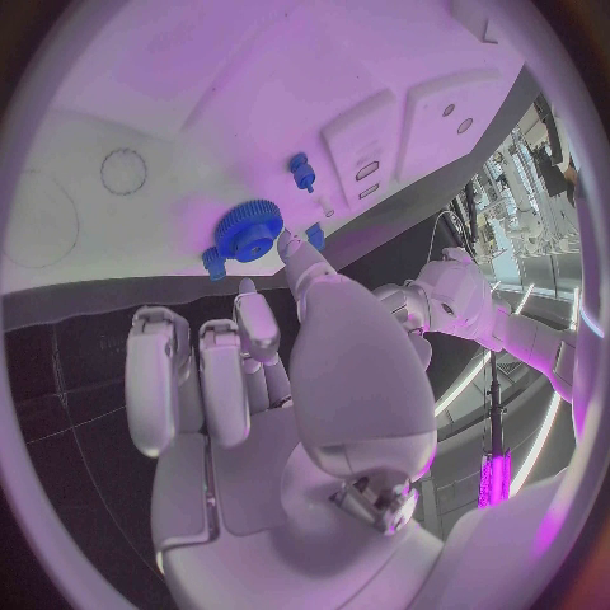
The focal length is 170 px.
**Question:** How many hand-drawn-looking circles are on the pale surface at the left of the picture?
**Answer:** Two

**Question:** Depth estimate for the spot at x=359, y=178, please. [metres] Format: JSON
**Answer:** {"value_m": 0.136}

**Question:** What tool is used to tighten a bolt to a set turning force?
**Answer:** A torque wrench

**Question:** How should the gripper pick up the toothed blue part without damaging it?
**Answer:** Grip it gently by opposite sides of its rim, without squeezing hard on the teeth.

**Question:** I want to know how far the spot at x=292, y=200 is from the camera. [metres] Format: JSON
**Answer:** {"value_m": 0.142}

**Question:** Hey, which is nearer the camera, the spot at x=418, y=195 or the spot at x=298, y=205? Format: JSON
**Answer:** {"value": "spot at x=298, y=205"}

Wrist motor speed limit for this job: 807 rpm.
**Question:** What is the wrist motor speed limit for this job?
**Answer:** 807 rpm

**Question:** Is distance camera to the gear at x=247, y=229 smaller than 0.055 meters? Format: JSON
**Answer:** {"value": false}

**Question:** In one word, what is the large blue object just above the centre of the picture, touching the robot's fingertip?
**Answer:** Gear

